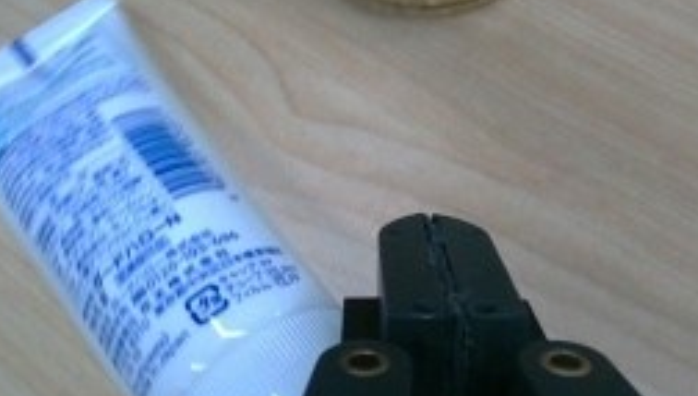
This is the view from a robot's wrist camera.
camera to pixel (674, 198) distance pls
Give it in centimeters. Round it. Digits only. 14
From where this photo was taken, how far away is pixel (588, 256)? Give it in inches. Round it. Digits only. 5
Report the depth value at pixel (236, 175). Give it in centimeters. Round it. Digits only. 14
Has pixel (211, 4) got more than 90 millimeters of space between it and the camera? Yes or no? yes
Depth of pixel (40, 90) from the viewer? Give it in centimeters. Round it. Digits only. 16
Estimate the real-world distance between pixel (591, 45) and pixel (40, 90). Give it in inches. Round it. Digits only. 6
